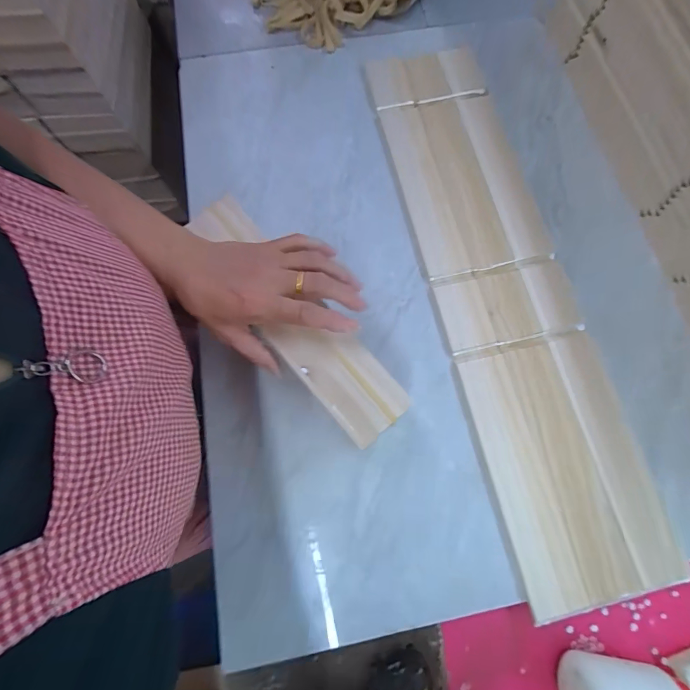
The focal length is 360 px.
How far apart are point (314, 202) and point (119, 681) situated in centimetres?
48.2

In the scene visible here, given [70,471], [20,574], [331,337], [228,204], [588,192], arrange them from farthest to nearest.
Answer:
1. [588,192]
2. [228,204]
3. [331,337]
4. [70,471]
5. [20,574]

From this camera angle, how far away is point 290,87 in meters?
0.549

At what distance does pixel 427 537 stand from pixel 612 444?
23.1 centimetres

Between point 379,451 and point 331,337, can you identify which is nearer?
point 331,337

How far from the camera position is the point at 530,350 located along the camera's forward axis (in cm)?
41.6

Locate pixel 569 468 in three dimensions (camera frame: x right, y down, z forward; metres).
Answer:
(0.242, 0.133, 0.371)

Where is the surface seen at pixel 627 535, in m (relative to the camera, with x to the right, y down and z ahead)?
(0.298, 0.200, 0.360)

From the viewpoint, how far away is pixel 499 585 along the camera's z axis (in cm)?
35.3

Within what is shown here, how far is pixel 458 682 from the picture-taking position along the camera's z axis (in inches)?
13.77

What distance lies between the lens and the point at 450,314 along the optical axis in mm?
431

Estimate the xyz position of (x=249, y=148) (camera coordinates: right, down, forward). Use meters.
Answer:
(-0.136, -0.286, 0.528)

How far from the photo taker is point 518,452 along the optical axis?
15.01 inches

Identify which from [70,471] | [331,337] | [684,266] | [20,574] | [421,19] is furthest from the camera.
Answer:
[421,19]

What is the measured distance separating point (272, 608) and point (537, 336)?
0.411 m

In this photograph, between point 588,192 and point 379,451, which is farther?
point 588,192

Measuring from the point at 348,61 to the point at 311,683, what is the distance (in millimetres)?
805

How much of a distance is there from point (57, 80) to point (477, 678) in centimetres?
84.4

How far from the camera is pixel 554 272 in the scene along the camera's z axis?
1.449ft

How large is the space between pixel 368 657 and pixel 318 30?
83.4 cm

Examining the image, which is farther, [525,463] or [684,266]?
[684,266]

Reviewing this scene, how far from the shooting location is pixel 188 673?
0.588 metres

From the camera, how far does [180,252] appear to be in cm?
31.5
